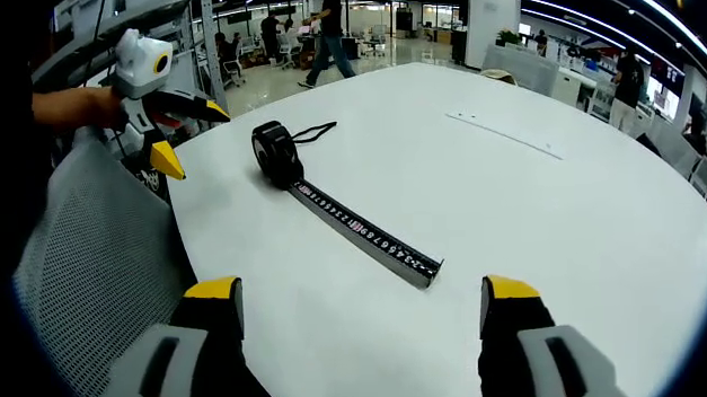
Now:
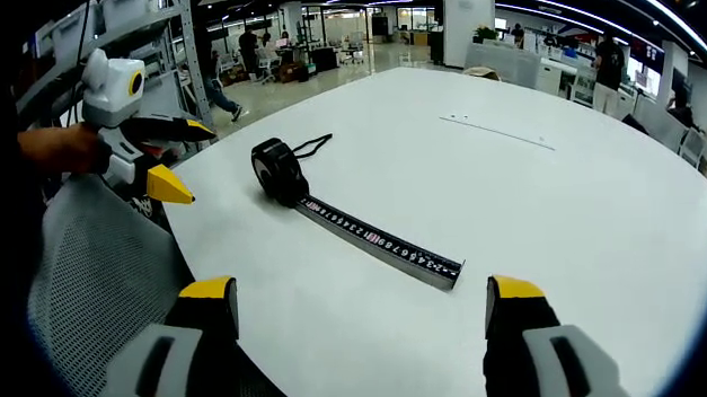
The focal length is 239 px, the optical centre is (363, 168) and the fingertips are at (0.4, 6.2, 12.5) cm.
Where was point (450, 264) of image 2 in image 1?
[428, 262]
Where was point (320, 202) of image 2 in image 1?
[312, 187]
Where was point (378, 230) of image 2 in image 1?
[362, 219]
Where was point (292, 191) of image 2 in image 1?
[287, 173]
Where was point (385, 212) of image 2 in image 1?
[379, 204]
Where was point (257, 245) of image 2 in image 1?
[249, 224]
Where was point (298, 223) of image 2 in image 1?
[289, 206]
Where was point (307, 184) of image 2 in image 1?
[302, 168]
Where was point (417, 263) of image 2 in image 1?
[395, 256]
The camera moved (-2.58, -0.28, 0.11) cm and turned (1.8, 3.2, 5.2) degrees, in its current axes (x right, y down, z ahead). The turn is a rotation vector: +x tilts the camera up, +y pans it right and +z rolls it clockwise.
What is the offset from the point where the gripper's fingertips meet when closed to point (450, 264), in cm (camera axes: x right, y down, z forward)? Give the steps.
In image 1: (428, 262)
Lens distortion: too large to triangulate
Depth ≈ 21.3 cm
Right of the camera ≈ 8.6 cm
Down from the camera ≈ 9.6 cm
Offset = (right, down, depth) - fingertips = (8.6, 9.6, 21.3) - (0.4, 6.2, 12.5) = (8.2, 3.4, 8.8) cm
Between the fingers? no
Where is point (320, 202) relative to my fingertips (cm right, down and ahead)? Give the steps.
In image 1: (312, 187)
Lens distortion: small
With the camera's turn undone = (312, 187) rotated by (-1.8, -3.2, -5.2) degrees = (300, 200)
Disparity in x = 300 - 320 = -20 px
Pixels from centre = 300 - 363 = -63 px
Depth = (focal length * move right - pixels from centre * move ahead) / disparity = (239 * (-2.58) - (-63) * 0.11) / (-20) = (-616.62 - (-6.93)) / (-20) = -609.69 / (-20) = 30.5 cm
Right of the camera = (x - centre x) * depth / focal length = (320 - 363) * 30.5 / 239 = -5.5 cm
Down from the camera = (y - centre y) * depth / focal length = (202 - 168) * 30.5 / 239 = 4.3 cm
Offset = (right, down, depth) - fingertips = (-5.5, 4.3, 30.5) - (0.4, 6.2, 12.5) = (-5.9, -1.9, 18.0) cm
Between the fingers? no
